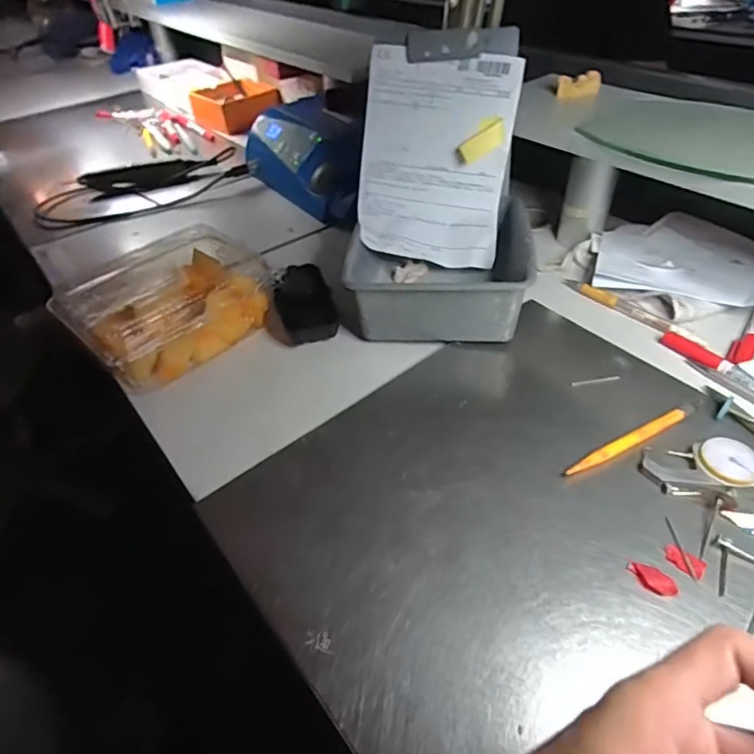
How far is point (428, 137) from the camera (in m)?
0.489
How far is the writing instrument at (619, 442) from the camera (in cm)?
38.0
